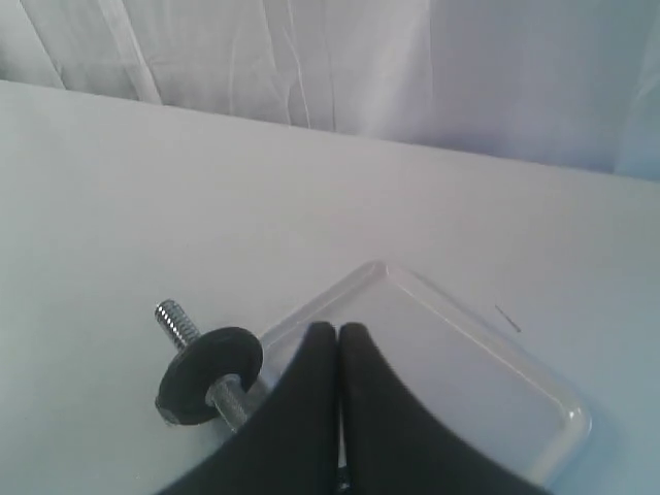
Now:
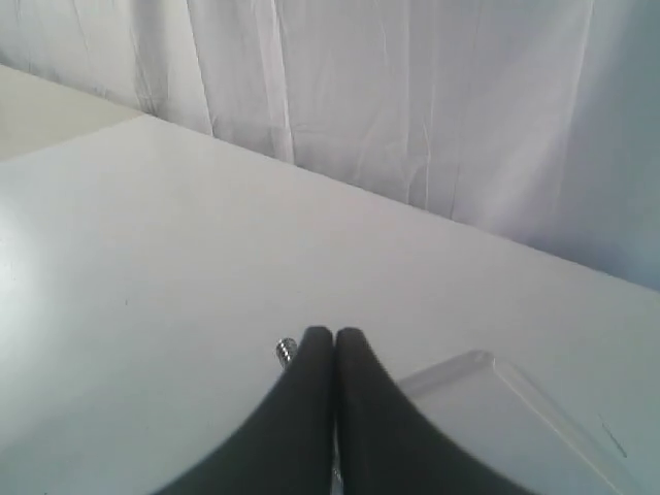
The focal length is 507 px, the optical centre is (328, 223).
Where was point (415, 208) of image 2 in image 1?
[297, 127]
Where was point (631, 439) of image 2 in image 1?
[524, 314]
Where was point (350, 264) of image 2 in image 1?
[235, 201]
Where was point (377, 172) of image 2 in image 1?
[251, 96]
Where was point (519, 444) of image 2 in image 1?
[420, 345]
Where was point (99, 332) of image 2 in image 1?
out of view
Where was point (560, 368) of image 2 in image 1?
[453, 261]
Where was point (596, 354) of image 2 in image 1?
[485, 239]
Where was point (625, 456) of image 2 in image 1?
[520, 332]
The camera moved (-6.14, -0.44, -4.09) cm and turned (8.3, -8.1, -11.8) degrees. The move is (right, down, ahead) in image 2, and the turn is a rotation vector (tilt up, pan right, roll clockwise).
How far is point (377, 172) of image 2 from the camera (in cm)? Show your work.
In image 1: (251, 96)
Lens distortion: small
With the camera's turn undone = (251, 96) rotated by (-8.3, 8.1, 11.8) degrees = (343, 167)
Shift in x = 343 − 377 = -34 px
Pixels from centre = 343 − 328 = 15 px
Depth = (focal length × move right − pixels from centre × move ahead) ÷ shift = (507 × (-6.14) − 15 × (-4.09)) ÷ (-34) = (-3112.98 − (-61.35)) ÷ (-34) = -3051.63 ÷ (-34) = 89.8 cm
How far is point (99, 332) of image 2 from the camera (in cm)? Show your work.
In image 1: out of view, so can't triangulate
Depth by eye ≈ 62.1 cm
